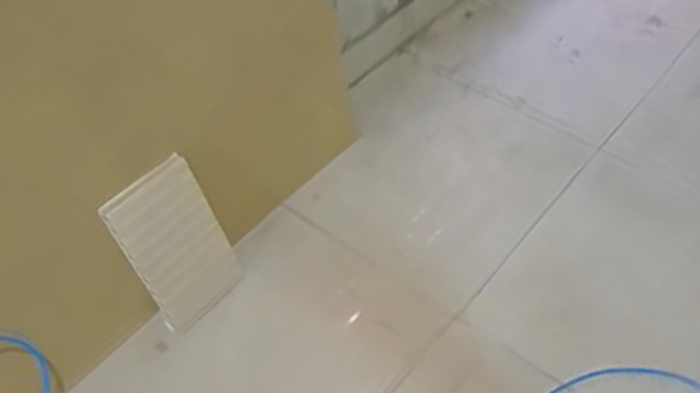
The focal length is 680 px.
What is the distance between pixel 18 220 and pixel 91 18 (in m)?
0.423

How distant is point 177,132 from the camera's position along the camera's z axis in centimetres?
158.4

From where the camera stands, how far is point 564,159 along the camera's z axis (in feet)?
6.895

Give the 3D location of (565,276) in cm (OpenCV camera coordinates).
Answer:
(56.4, 20.9, 178.2)

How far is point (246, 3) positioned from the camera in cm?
150.5

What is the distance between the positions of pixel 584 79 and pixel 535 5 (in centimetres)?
38.7

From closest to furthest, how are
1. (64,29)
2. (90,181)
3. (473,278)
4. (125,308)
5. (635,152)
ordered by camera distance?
(64,29) < (90,181) < (125,308) < (473,278) < (635,152)

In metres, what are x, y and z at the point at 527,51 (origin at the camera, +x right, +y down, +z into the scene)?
(0.630, -0.515, 2.413)

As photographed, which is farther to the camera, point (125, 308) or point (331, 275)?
point (331, 275)

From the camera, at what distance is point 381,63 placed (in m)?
2.388

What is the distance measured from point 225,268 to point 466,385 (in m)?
0.662

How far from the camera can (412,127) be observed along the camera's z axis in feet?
7.274

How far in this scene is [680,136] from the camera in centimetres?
202.7

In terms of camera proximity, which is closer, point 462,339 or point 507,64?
point 462,339

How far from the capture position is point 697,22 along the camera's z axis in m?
2.567

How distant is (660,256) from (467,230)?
0.508 meters

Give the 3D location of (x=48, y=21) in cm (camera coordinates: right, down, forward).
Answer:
(-55.5, -32.2, 125.4)

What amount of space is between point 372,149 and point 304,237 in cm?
42.3

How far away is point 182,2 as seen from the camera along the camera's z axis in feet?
4.625

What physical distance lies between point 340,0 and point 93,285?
1.124 meters

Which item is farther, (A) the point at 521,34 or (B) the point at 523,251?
(A) the point at 521,34

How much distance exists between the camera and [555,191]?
201.4cm

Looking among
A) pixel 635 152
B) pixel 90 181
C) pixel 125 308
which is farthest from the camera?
pixel 635 152
